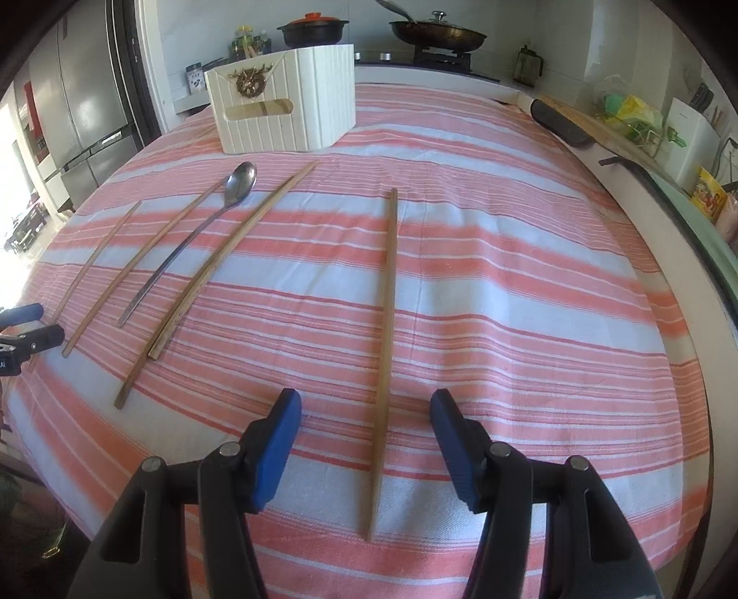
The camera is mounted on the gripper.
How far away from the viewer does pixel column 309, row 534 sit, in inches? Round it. About 3 in
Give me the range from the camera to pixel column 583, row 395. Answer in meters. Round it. About 0.12 m
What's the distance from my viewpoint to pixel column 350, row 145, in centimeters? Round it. About 28 cm
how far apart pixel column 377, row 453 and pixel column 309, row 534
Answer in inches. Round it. About 2 in
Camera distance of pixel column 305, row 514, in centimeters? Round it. About 9 cm
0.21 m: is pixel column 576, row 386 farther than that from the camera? No
